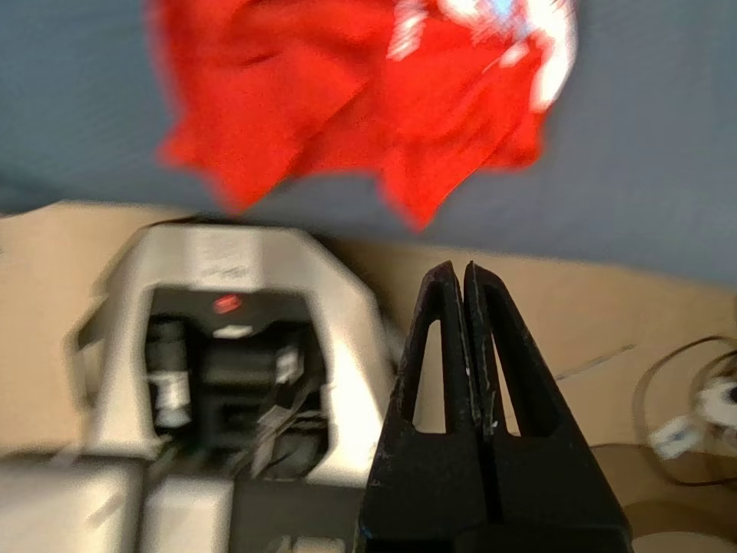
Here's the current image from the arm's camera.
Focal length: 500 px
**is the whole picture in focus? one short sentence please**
no, the gripper tips are fairly sharp but the background is blurry.

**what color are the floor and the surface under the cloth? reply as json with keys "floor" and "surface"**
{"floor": "tan", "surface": "blue-gray"}

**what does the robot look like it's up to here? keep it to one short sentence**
it's probably getting ready to handle or fold the red cloth, though the gripper isn't holding anything yet.

**What is the distance between the camera and the surface at x=83, y=521? [mm]**
approx. 370 millimeters

**how far away is the red T-shirt near x=356, y=100 from the camera in this shot
[mm]**
approx. 357 millimeters

